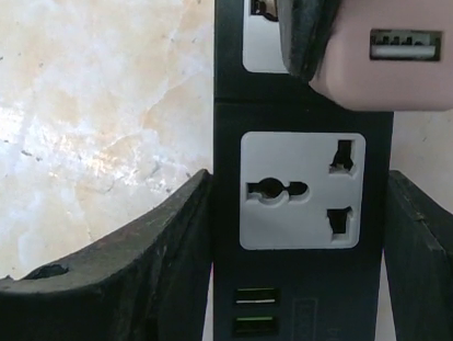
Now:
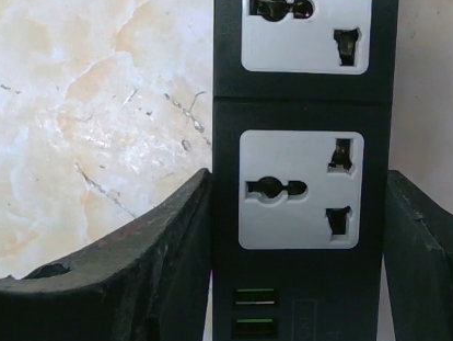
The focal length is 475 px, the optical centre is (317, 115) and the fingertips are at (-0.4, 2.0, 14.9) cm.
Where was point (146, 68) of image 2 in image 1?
[171, 147]
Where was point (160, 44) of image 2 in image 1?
[187, 126]
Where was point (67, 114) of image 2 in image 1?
[86, 185]
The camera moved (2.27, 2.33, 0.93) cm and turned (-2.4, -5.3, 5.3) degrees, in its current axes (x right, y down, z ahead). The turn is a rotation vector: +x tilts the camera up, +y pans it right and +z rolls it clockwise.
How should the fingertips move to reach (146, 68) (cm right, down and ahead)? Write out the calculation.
Match in image 1: (171, 147)
Lens distortion: small
Without the rotation = (171, 147) rotated by (2.4, 5.3, -5.3) degrees = (221, 138)
Shift in x = 221 − 146 = 75 px
Pixels from centre = 221 − 317 = -96 px
Depth = (focal length × move right − pixels from centre × move ahead) / shift = (475 × 2.27 − (-96) × 0.93) / 75 = (1078.25 − (-89.28)) / 75 = 1167.53 / 75 = 15.6 cm
Right of the camera = (x − centre x) × depth / focal length = (146 − 317) × 15.6 / 475 = -5.6 cm
Down from the camera = (y − centre y) × depth / focal length = (68 − 115) × 15.6 / 475 = -1.5 cm
From the fingertips = (right, down, depth) − fingertips = (-5.6, -1.5, 15.6) − (-0.4, 2.0, 14.9) = (-5.2, -3.5, 0.7) cm
Would closing now pinch that exact spot? no
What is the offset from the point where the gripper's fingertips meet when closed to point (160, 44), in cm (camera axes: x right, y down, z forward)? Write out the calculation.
Match in image 1: (187, 126)
Lens distortion: small
Without the rotation = (187, 126) rotated by (2.4, 5.3, -5.3) degrees = (234, 116)
Shift in x = 234 − 160 = 74 px
Pixels from centre = 234 − 317 = -83 px
Depth = (focal length × move right − pixels from centre × move ahead) / shift = (475 × 2.27 − (-83) × 0.93) / 74 = (1078.25 − (-77.19)) / 74 = 1155.44 / 74 = 15.6 cm
Right of the camera = (x − centre x) × depth / focal length = (160 − 317) × 15.6 / 475 = -5.2 cm
Down from the camera = (y − centre y) × depth / focal length = (44 − 115) × 15.6 / 475 = -2.3 cm
From the fingertips = (right, down, depth) − fingertips = (-5.2, -2.3, 15.6) − (-0.4, 2.0, 14.9) = (-4.8, -4.3, 0.7) cm
Would closing now pinch that exact spot? no
